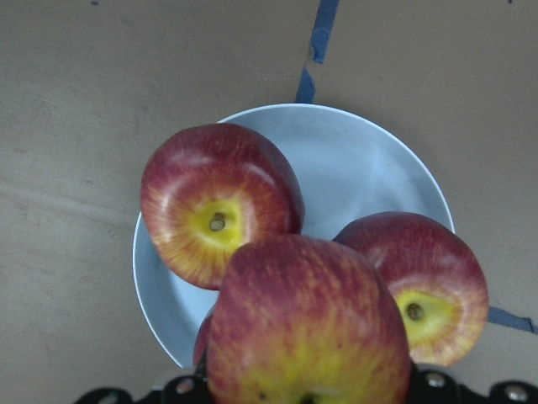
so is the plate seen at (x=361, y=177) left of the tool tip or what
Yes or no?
No
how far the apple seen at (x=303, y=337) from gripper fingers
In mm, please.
64 millimetres
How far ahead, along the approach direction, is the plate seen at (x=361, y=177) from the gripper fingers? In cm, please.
7.2 centimetres
